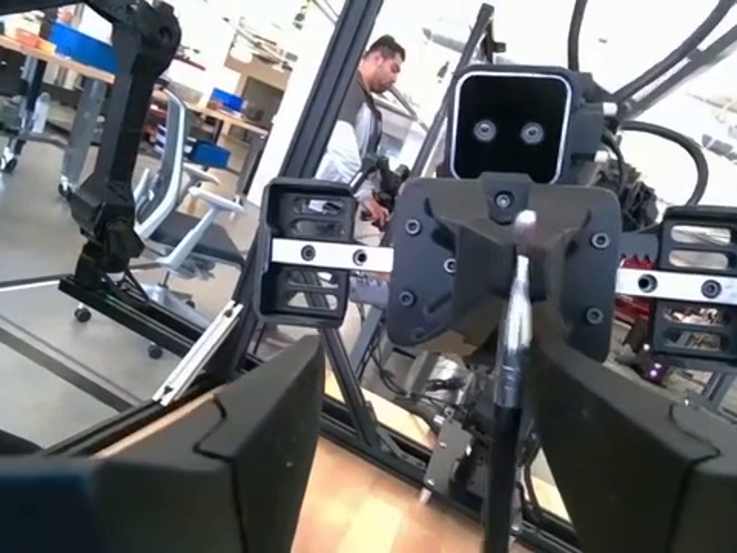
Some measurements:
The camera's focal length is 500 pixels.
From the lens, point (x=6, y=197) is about 345.8 cm away.
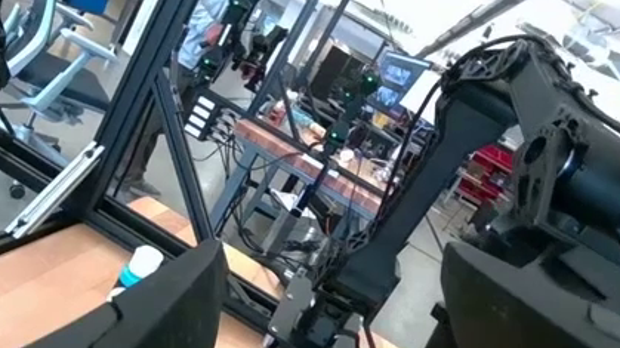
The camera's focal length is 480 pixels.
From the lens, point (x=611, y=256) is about 25.8 cm away.
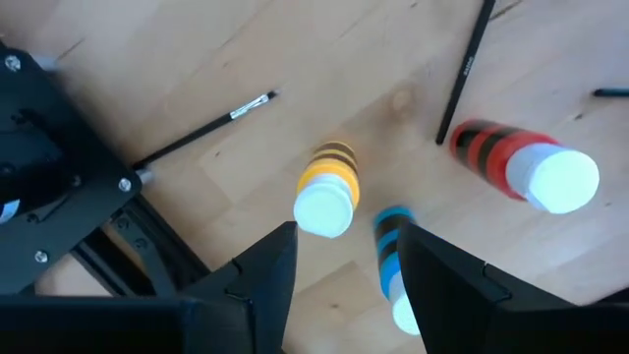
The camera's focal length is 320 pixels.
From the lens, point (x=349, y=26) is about 21.0 cm away.
